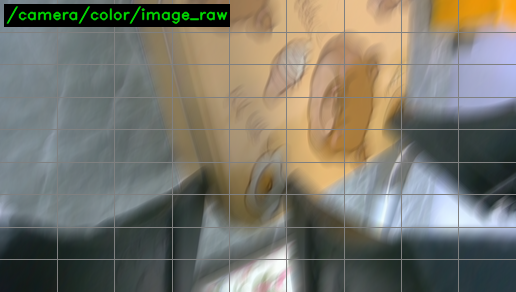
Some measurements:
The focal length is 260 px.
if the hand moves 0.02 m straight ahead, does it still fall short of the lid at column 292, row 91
Yes.

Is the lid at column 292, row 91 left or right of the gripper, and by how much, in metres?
Around 0.025 m right.

